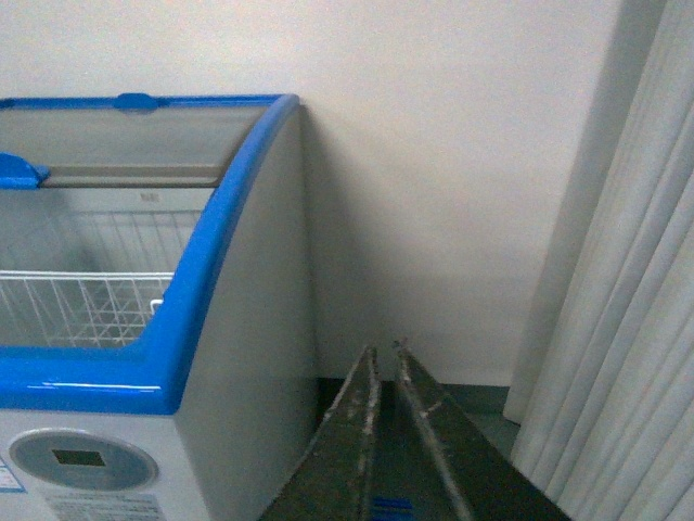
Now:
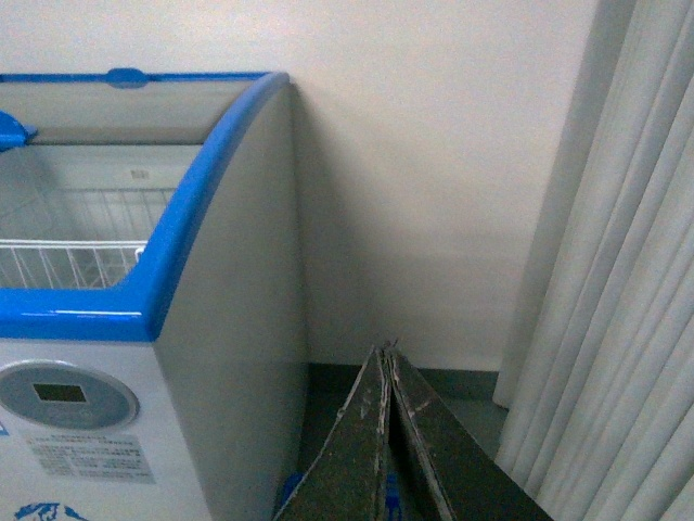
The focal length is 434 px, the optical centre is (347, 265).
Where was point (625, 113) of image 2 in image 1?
[646, 146]
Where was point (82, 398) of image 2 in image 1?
[101, 463]
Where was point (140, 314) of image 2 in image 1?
[159, 388]
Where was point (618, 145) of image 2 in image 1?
[639, 179]
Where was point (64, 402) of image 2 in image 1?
[83, 465]
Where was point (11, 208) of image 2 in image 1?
[21, 235]
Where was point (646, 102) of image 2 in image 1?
[670, 138]
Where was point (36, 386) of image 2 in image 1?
[54, 452]
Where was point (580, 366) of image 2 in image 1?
[595, 394]
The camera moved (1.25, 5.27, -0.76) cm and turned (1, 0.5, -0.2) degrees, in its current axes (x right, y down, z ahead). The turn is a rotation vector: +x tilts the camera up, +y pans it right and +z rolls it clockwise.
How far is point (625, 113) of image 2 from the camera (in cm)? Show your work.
In image 1: (646, 146)
Lens distortion: small
Without the rotation = (646, 146) rotated by (-1, -0.5, 0.2) degrees = (639, 156)
Disparity in y = 156 - 113 = 43 px
Pixels from centre = 156 - 265 = -109 px
Depth = (focal length · move down - pixels from centre · move ahead) / disparity = (434 · 5.27 - (-109) · (-0.76)) / 43 = (2287.18 - 82.84) / 43 = 2204.34 / 43 = 51.3 cm
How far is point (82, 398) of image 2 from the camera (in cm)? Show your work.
In image 1: (101, 463)
Lens distortion: small
Without the rotation = (101, 463) rotated by (-1, -0.5, 0.2) degrees = (93, 472)
Disparity in y = 472 - 398 = 74 px
Pixels from centre = 472 - 265 = 207 px
Depth = (focal length · move down - pixels from centre · move ahead) / disparity = (434 · 5.27 - 207 · (-0.76)) / 74 = (2287.18 - (-157.32)) / 74 = 2444.5 / 74 = 33.0 cm
